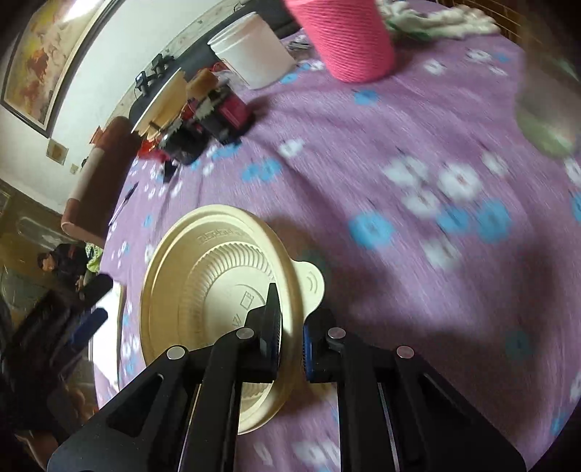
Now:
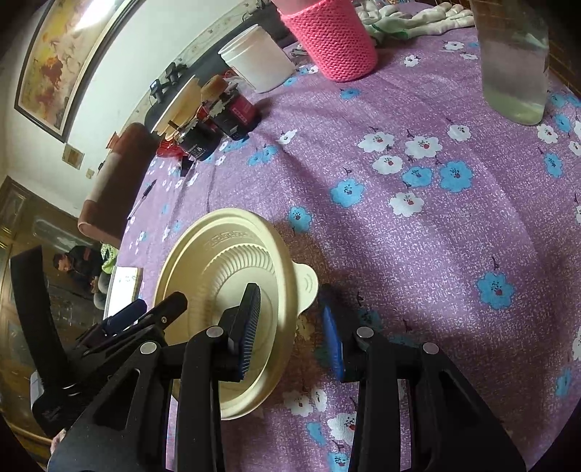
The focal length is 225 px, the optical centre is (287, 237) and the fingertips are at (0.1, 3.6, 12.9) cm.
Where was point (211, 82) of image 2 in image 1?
[199, 77]
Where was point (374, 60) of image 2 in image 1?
[391, 62]
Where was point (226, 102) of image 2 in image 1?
[215, 102]
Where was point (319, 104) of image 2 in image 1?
[329, 110]
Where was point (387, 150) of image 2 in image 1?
[416, 180]
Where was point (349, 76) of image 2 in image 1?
[363, 77]
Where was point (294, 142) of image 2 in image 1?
[300, 157]
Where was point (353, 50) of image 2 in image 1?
[371, 49]
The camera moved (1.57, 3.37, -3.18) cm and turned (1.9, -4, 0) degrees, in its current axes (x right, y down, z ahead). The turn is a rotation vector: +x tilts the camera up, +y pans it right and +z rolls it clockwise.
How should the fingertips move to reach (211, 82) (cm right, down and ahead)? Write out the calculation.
Match in image 1: (199, 77)
Lens distortion: too large to triangulate
Depth by eye ≈ 22.1 cm
Right of the camera ≈ -9.6 cm
Down from the camera ≈ -19.5 cm
Offset = (right, down, depth) - fingertips = (-9.6, -19.5, 22.1) - (0.1, 3.6, 12.9) = (-9.7, -23.1, 9.2) cm
Between the fingers? no
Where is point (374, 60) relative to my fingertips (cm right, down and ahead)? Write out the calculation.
Match in image 1: (391, 62)
Lens distortion: too large to triangulate
Depth by eye ≈ 18.1 cm
Right of the camera ≈ 9.8 cm
Down from the camera ≈ -20.2 cm
Offset = (right, down, depth) - fingertips = (9.8, -20.2, 18.1) - (0.1, 3.6, 12.9) = (9.7, -23.8, 5.2) cm
Between the fingers? no
